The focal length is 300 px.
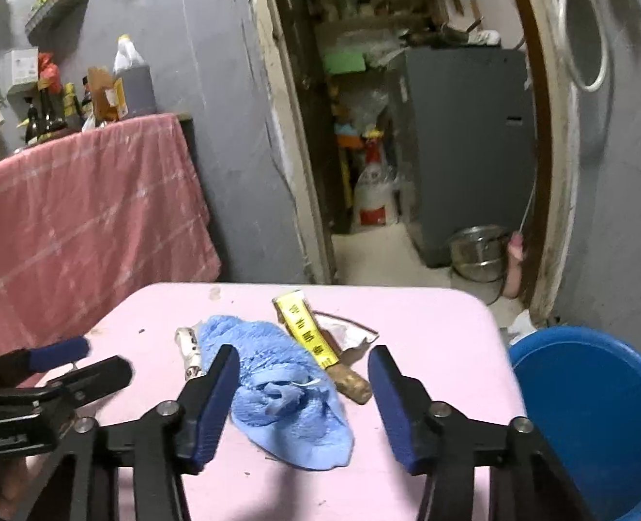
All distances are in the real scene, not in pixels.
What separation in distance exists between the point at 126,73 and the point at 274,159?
0.412 m

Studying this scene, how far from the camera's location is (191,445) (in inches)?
2.30

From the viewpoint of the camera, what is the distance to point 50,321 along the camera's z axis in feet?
0.885

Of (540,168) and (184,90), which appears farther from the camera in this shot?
(540,168)

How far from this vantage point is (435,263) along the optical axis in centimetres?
114.6

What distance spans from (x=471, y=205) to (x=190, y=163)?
94.4 cm

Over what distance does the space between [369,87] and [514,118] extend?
3.211ft

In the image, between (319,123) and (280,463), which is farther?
(319,123)

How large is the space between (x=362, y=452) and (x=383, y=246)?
51.78 inches

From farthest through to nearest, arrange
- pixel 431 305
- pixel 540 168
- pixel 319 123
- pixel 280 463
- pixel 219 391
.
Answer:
pixel 319 123, pixel 540 168, pixel 431 305, pixel 280 463, pixel 219 391

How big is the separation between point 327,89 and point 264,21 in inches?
36.61

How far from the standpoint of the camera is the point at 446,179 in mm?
973

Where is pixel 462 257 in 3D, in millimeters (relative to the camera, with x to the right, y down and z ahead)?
(465, -12, 896)

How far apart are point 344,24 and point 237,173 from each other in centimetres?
147.5

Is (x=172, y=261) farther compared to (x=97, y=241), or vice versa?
(x=172, y=261)

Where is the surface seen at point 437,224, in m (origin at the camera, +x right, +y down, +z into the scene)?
(0.442, -0.138, 1.060)

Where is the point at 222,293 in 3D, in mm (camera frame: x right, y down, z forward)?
(-113, 38, 330)

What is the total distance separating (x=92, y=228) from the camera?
0.347 metres

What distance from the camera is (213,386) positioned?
0.082m

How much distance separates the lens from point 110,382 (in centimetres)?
12.0

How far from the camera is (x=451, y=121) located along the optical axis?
2.862 feet

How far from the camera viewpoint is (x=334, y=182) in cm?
148.1

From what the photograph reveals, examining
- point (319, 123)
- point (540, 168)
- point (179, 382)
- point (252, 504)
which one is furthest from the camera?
point (319, 123)
